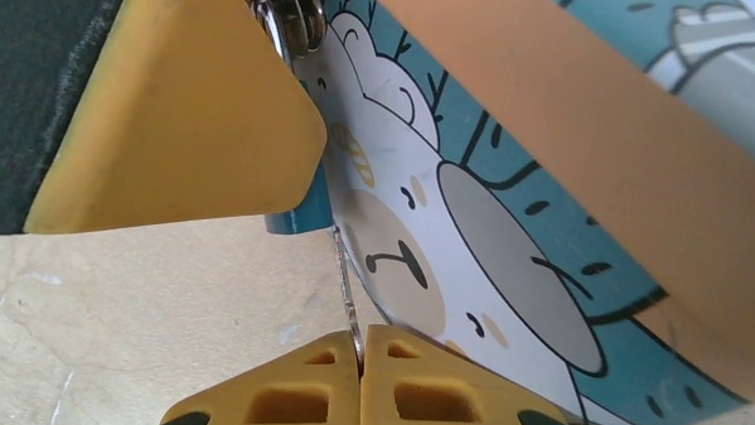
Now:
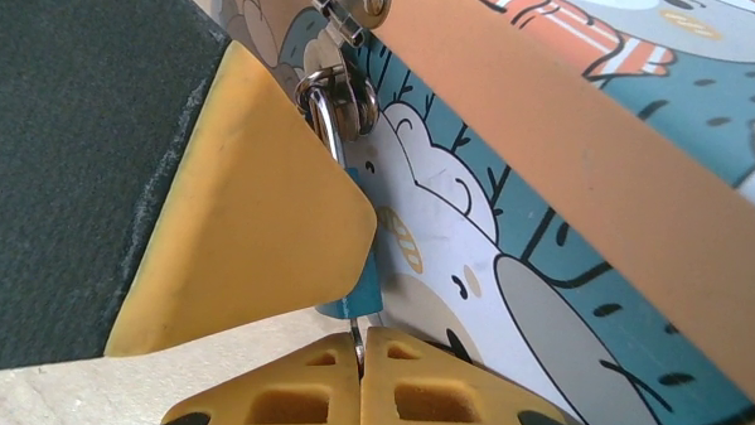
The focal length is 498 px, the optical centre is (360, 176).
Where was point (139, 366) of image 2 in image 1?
[130, 281]
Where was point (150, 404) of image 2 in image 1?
[148, 316]
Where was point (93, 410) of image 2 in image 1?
[85, 333]
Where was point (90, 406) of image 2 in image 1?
[81, 329]
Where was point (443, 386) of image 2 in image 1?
moved
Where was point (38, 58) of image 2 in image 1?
out of view
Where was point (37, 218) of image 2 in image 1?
out of view
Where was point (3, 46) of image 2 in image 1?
out of view
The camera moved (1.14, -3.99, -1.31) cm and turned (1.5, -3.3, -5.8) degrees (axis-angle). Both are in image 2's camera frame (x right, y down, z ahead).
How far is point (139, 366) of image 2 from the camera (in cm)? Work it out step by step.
Match in image 1: (130, 281)
Lens distortion: small
With the camera's turn undone = (130, 281) rotated by (-1.5, 3.3, 5.8) degrees = (153, 270)
Parallax in y = 270 − 366 = -96 px
Pixels from centre = 270 − 176 = 94 px
Depth = (focal length × move down − pixels from centre × move ahead) ÷ parallax = (498 × (-3.99) − 94 × (-1.31)) ÷ (-96) = (-1987.02 − (-123.14)) ÷ (-96) = -1863.88 ÷ (-96) = 19.4 cm
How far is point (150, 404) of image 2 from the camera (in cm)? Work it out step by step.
Match in image 1: (148, 316)
Lens distortion: small
With the camera's turn undone = (148, 316) rotated by (-1.5, 3.3, 5.8) degrees = (166, 306)
Parallax in y = 306 − 404 = -98 px
Pixels from centre = 306 − 176 = 130 px
Depth = (focal length × move down − pixels from centre × move ahead) ÷ parallax = (498 × (-3.99) − 130 × (-1.31)) ÷ (-98) = (-1987.02 − (-170.3)) ÷ (-98) = -1816.72 ÷ (-98) = 18.5 cm
